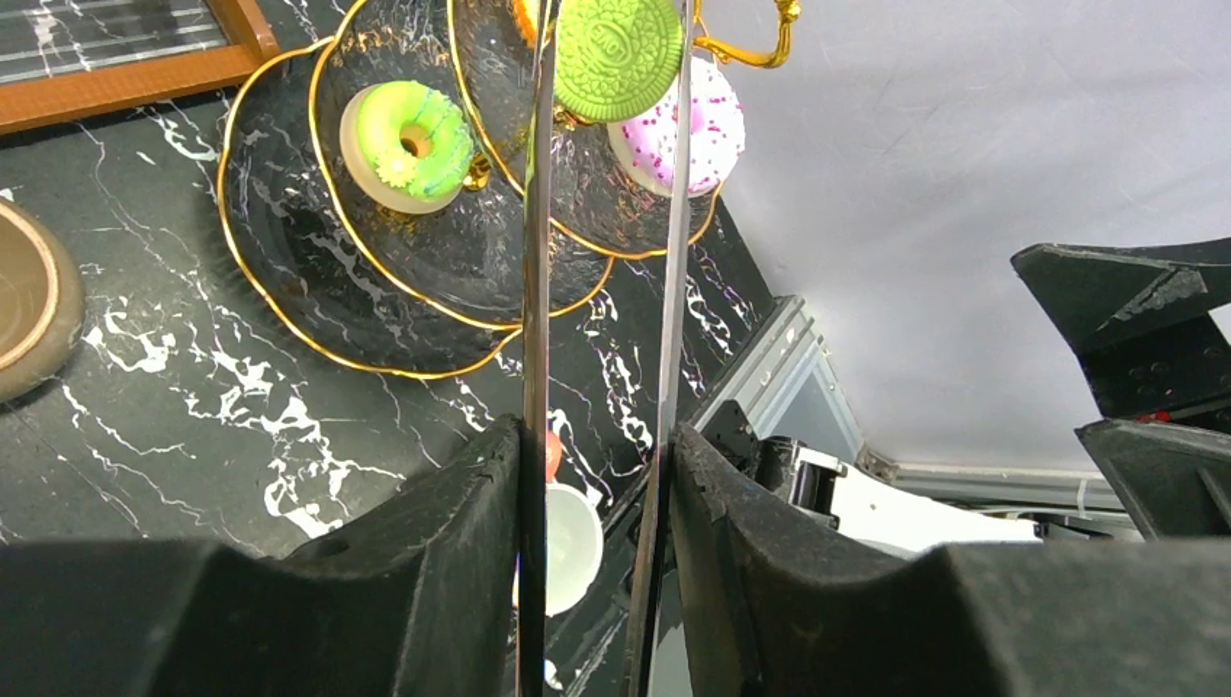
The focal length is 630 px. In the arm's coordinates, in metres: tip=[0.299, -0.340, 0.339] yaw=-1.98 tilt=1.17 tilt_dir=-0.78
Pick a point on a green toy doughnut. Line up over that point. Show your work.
Green toy doughnut: at (408, 144)
Where the gripper would land: (260, 440)
Error right in the image ~ 0.024 m
Error up in the image ~ 0.149 m
Image right, in the arm's axes = (cos(yaw), sin(yaw)) = (cos(-1.98), sin(-1.98)) = (-0.398, -0.917)
Image up, in the arm's axes = (-sin(yaw), cos(yaw)) = (0.917, -0.398)
Move = error right * image right + error up * image up = 0.024 * (-0.398, -0.917) + 0.149 * (0.917, -0.398) = (0.127, -0.081) m
Target = tip + move = (0.299, -0.340) + (0.127, -0.081) = (0.426, -0.421) m
Distance to move = sqrt(0.127**2 + (-0.081)**2) = 0.151 m
Lined up to begin with (within 0.02 m)? 0.151 >= 0.02, so no
